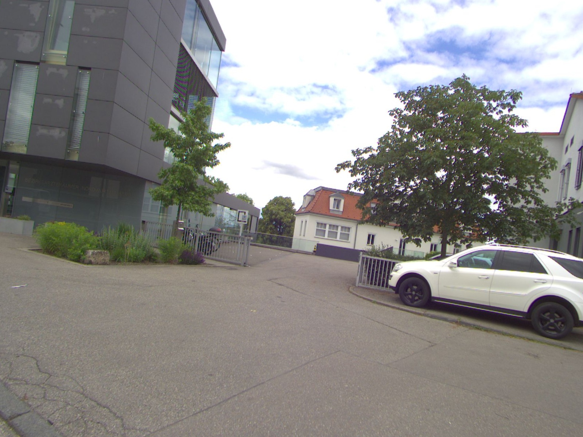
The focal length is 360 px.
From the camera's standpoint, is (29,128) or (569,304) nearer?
(569,304)

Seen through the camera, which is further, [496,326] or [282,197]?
[282,197]

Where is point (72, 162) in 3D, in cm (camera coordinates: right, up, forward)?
(-783, 192, 1340)

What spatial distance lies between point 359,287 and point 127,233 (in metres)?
7.75

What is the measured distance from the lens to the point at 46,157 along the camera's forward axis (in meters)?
13.3

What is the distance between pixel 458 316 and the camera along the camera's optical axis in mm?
8058

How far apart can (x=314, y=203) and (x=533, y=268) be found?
3188cm

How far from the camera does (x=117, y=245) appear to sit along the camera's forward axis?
1137cm

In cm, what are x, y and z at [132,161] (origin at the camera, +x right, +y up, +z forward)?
(-623, 215, 1458)

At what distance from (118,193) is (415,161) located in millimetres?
12641

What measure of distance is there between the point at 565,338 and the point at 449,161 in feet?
17.4

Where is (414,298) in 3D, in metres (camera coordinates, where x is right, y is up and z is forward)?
(3.06, -1.91, 8.71)

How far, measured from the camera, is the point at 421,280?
340 inches

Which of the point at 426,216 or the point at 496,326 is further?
the point at 426,216

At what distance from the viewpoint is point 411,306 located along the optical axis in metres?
8.72

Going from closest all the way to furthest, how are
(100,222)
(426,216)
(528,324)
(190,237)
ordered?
(528,324)
(426,216)
(190,237)
(100,222)

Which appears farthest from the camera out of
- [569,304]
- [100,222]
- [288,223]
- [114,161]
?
[288,223]

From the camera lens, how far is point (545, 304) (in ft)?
23.6

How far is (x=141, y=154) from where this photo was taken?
15.2 meters

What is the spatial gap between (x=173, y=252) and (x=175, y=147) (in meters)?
3.27

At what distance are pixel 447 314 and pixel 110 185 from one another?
48.2ft

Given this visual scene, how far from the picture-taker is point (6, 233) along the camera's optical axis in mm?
13378

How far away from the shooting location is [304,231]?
40.7 metres
